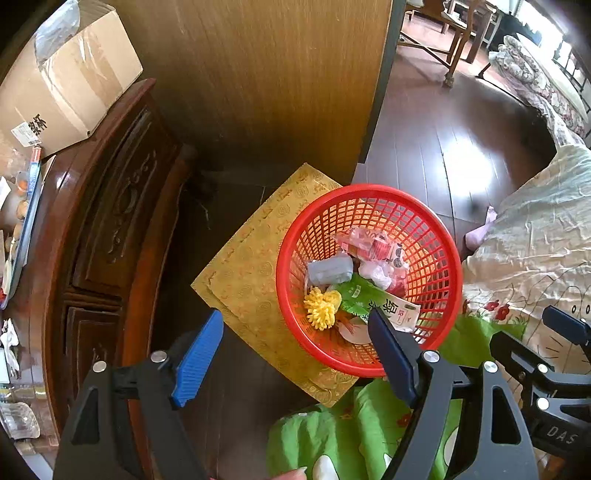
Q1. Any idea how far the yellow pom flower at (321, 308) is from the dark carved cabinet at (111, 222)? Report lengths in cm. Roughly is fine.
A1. 35

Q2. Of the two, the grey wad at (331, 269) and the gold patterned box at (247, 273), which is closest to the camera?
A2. grey wad

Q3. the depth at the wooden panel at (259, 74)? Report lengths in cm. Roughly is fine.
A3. 32

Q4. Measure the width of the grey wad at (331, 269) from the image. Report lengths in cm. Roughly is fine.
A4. 4

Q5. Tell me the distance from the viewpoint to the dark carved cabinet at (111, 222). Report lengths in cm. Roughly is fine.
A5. 28

